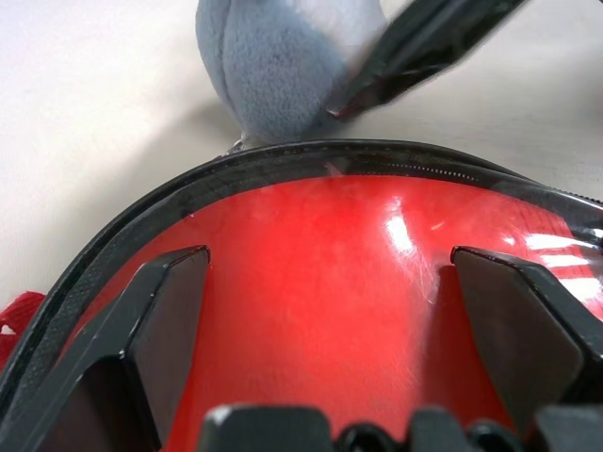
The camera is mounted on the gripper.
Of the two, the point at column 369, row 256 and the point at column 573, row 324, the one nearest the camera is the point at column 573, row 324.
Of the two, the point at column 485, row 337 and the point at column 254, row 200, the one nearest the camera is the point at column 485, row 337.
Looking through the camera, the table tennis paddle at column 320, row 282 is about 10.5 centimeters away.
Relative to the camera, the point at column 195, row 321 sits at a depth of 9.5 centimeters.
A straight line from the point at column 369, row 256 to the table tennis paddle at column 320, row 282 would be 1.7 centimeters long.
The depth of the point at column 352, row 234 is 11.4 centimeters.
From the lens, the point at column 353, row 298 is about 10.2 centimeters away.
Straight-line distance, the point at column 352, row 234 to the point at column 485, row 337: 4.5 centimeters.
